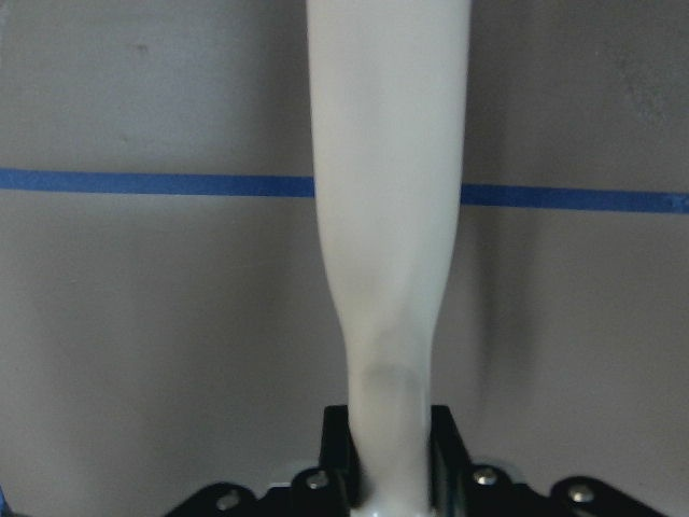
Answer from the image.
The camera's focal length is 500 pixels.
[INFO] depth reading for pixel (106,22) (cm): 21
[INFO] pixel (243,452) / pixel (595,121) distance (cm): 26
[INFO] depth to pixel (347,253) (cm): 13
[INFO] pixel (243,452) z distance from camera (cm): 30
[INFO] pixel (479,16)/pixel (467,374) farther from lens: pixel (467,374)
[INFO] lens-to-pixel (463,193) distance (cm): 23
[INFO] pixel (595,121) camera distance (cm): 21
